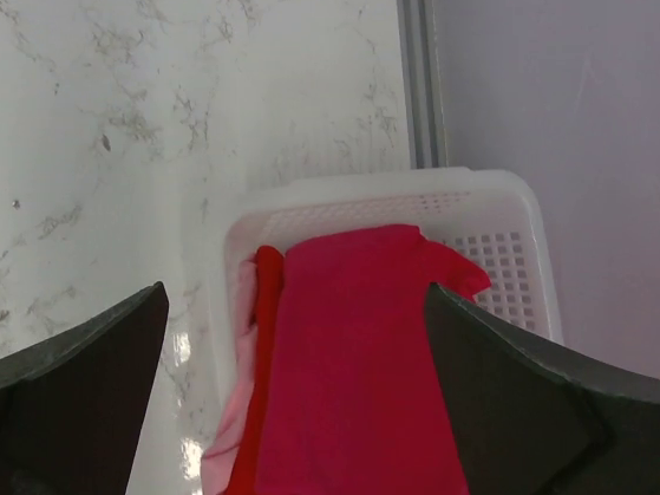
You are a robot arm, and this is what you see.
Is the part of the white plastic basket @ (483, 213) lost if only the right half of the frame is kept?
no

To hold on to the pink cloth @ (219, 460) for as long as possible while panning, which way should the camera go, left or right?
left

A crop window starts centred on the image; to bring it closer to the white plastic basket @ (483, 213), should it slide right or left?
right

